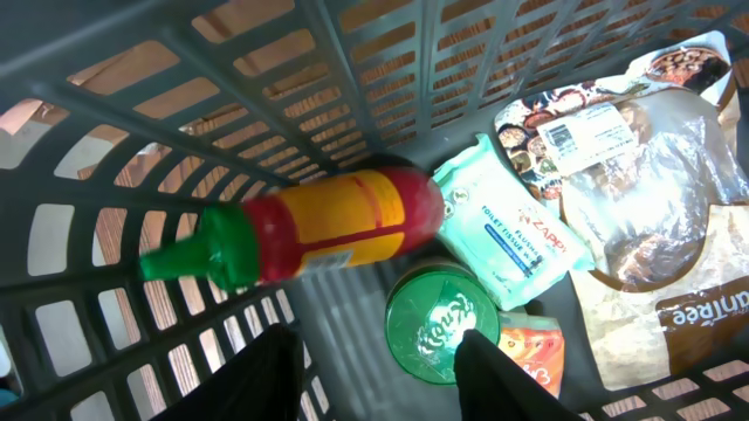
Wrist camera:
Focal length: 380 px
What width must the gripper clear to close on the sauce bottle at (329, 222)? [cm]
4.2 centimetres
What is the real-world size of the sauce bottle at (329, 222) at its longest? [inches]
6.7 inches
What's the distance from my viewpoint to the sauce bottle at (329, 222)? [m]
0.190 metres
